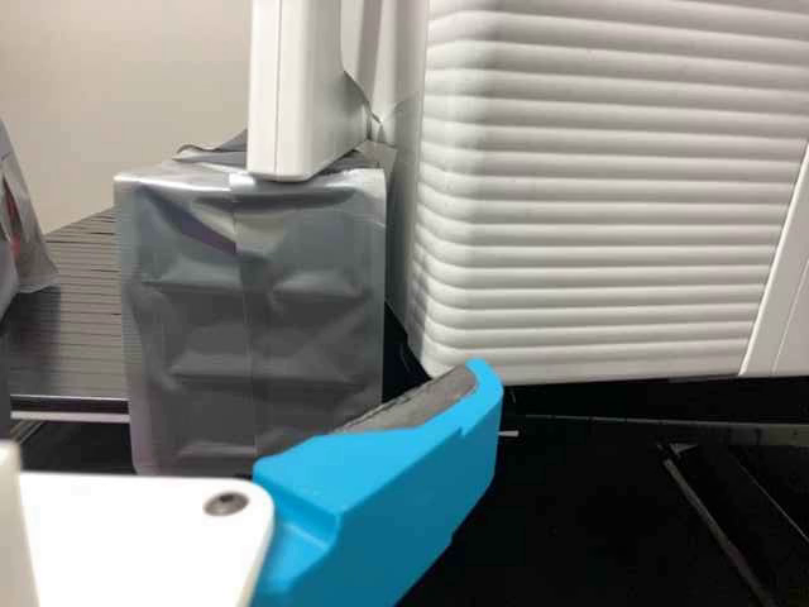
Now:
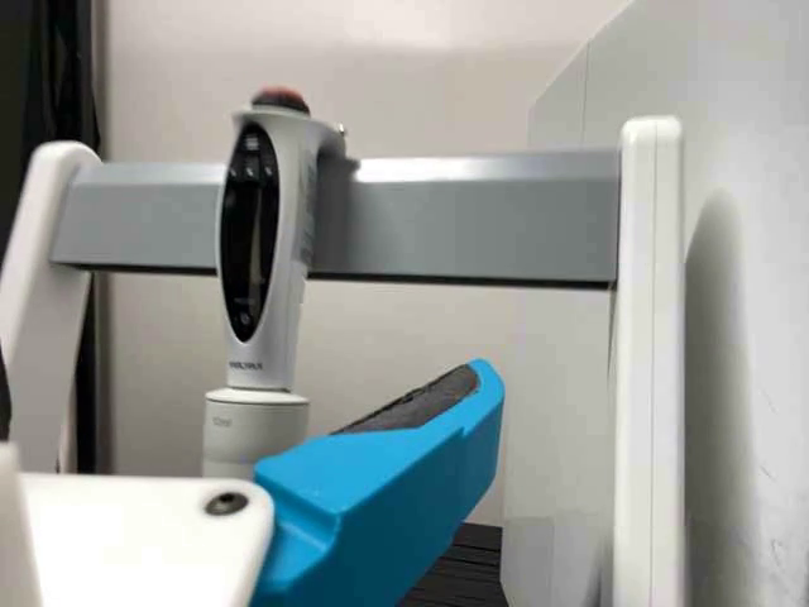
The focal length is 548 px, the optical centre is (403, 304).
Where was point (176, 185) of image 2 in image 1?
out of view
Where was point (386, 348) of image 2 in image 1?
[223, 42]
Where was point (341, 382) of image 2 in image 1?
[177, 86]
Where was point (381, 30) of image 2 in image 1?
out of view
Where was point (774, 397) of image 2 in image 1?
out of view
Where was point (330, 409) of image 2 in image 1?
[168, 118]
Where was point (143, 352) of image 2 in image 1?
out of view
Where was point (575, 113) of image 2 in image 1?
out of view
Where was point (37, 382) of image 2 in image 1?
out of view
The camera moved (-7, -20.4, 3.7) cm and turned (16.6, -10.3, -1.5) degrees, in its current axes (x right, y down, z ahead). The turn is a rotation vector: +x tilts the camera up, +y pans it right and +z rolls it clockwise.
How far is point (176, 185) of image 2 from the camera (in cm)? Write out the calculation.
Match in image 1: out of view, so can't triangulate
Depth by eye ≈ 25.0 cm
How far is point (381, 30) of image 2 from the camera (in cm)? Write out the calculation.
Match in image 1: out of view, so can't triangulate
Depth by eye ≈ 90.0 cm
